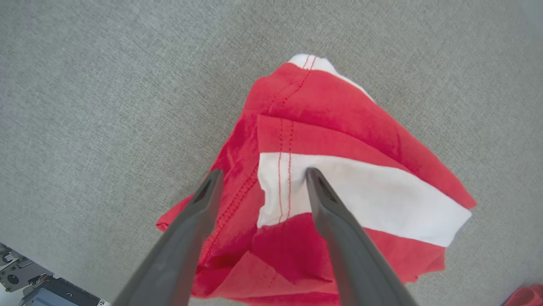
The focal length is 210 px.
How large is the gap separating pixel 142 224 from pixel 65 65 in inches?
4.93

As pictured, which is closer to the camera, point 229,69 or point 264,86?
point 264,86

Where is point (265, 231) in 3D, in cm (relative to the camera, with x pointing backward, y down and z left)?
(-12.0, 3.6, 0.3)

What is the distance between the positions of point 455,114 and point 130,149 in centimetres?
25.8

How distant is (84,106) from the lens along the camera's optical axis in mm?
140

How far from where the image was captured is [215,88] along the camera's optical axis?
5.62 inches

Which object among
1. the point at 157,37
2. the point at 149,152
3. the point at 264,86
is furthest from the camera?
the point at 149,152

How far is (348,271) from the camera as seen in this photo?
64mm

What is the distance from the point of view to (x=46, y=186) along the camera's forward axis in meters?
0.16

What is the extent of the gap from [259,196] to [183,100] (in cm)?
8.6

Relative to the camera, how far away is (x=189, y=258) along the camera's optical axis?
0.224 feet

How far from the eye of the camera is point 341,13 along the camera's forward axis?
0.460 ft

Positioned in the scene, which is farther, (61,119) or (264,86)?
(61,119)

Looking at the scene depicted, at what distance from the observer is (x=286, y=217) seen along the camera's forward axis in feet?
0.39

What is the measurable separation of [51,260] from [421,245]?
317 mm

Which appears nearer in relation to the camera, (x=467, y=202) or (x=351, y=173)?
(x=351, y=173)

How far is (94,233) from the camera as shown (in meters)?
0.17

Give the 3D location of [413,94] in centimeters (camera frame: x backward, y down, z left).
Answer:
(-15.8, -5.8, -11.0)

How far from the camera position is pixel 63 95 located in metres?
0.14

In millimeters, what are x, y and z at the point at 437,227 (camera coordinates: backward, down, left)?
(-136, 39, -112)

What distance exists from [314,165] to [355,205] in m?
0.04

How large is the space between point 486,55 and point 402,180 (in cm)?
14.8

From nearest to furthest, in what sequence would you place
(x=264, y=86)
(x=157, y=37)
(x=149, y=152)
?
(x=264, y=86), (x=157, y=37), (x=149, y=152)
